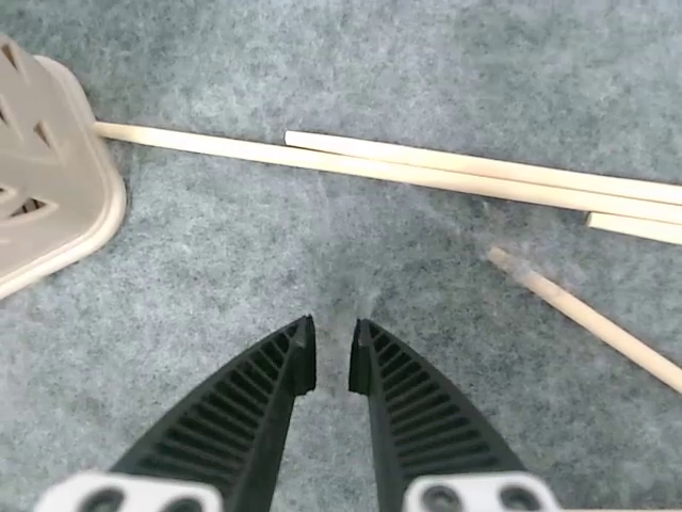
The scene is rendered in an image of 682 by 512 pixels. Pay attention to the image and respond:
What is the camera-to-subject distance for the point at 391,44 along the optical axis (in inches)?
6.23

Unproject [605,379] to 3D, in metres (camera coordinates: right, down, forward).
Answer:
(0.074, 0.035, 0.140)

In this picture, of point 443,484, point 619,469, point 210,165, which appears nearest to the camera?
point 443,484

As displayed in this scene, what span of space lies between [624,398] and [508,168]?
7.5 cm

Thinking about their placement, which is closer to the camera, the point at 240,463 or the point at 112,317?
the point at 240,463

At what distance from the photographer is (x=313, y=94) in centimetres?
15.8

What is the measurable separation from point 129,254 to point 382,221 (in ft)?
0.271

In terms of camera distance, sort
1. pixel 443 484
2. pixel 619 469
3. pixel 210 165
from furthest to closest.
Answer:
pixel 210 165
pixel 619 469
pixel 443 484

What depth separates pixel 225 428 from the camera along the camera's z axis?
9.0cm

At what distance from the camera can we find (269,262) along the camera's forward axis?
0.153 metres

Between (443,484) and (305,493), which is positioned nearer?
(443,484)

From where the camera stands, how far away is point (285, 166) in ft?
0.512

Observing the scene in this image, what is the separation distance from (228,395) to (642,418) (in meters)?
0.116

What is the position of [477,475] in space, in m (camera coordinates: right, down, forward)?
(0.020, 0.035, 0.076)

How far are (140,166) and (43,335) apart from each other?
0.205 ft

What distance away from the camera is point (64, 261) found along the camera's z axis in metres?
0.154

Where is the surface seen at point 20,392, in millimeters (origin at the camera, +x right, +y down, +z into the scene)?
(-105, 43, 153)

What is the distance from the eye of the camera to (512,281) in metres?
0.145

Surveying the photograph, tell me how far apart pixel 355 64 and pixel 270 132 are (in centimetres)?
3.6

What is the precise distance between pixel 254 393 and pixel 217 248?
0.066 m

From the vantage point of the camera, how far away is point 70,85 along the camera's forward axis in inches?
6.30

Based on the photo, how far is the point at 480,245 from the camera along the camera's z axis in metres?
0.147
